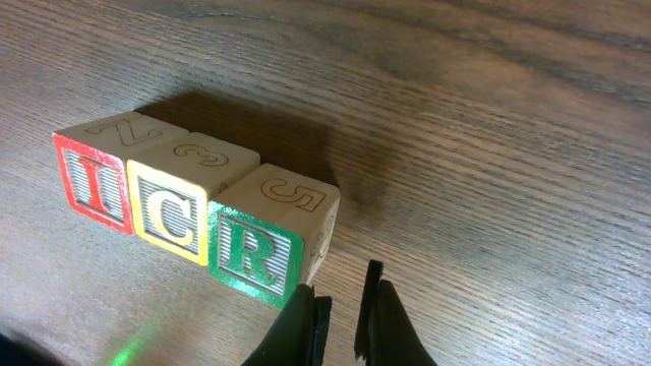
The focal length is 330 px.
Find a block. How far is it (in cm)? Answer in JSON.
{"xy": [96, 145], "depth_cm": 10.1}
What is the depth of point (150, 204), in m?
0.102
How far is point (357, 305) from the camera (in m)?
0.128
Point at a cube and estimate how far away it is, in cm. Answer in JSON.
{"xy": [181, 172], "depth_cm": 9.6}
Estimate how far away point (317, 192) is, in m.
0.103
